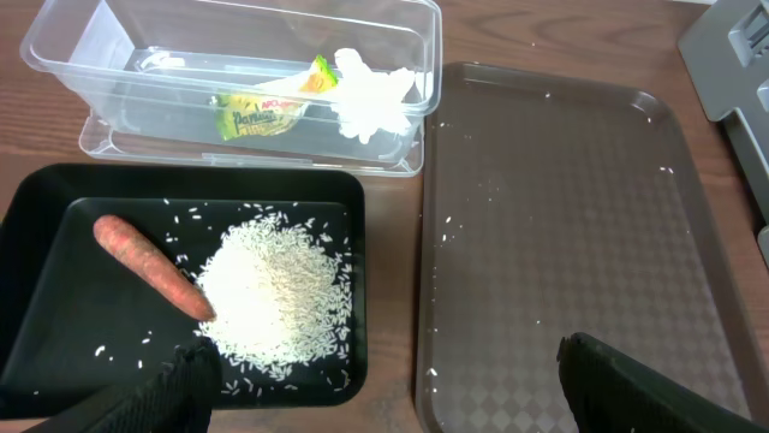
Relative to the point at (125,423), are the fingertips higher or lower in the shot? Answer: Higher.
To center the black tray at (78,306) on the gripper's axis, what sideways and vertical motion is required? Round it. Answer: Left by 10 in, then down by 5 in.
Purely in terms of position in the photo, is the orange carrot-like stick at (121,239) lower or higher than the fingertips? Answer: Higher.
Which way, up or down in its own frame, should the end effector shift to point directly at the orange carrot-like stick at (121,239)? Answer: Down.
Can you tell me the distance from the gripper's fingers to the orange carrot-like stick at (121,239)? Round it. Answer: 12 in.
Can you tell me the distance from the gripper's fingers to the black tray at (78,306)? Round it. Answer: 13 in.
